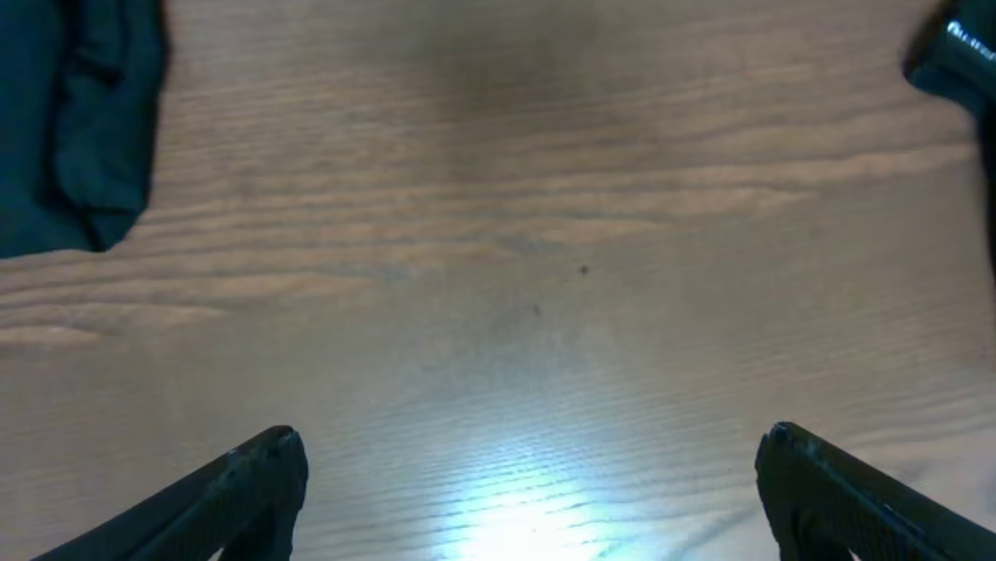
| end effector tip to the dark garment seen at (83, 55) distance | 14.0 in |
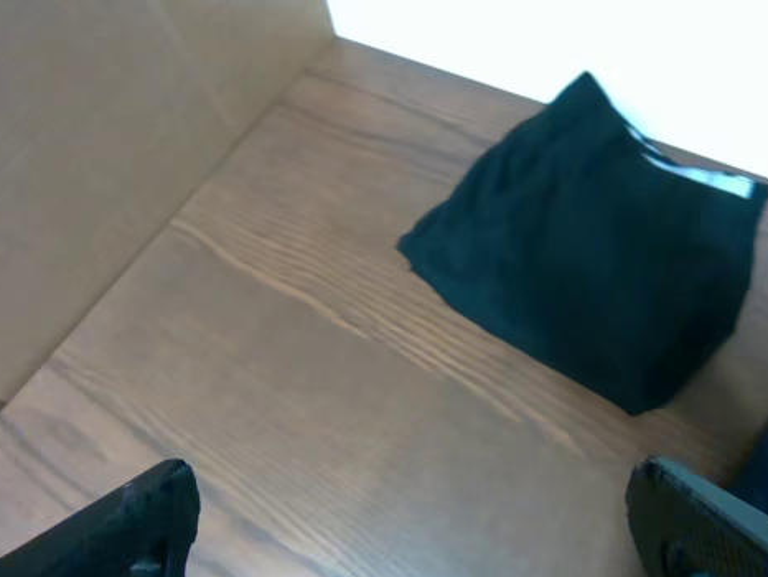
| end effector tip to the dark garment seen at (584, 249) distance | 17.5 in |
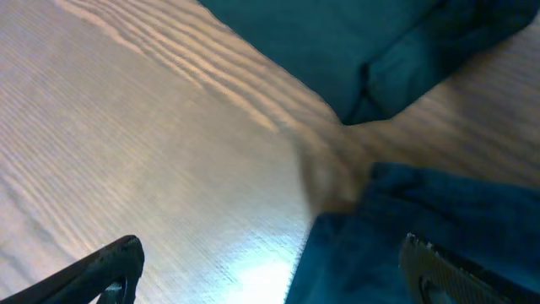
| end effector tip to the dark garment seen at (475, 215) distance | 5.5 in |
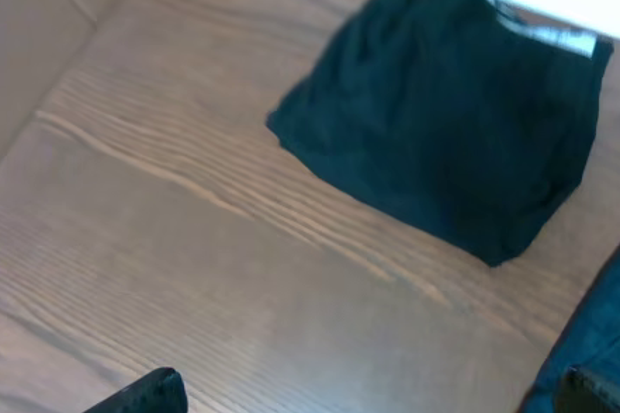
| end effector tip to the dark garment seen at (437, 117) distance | 15.4 in |
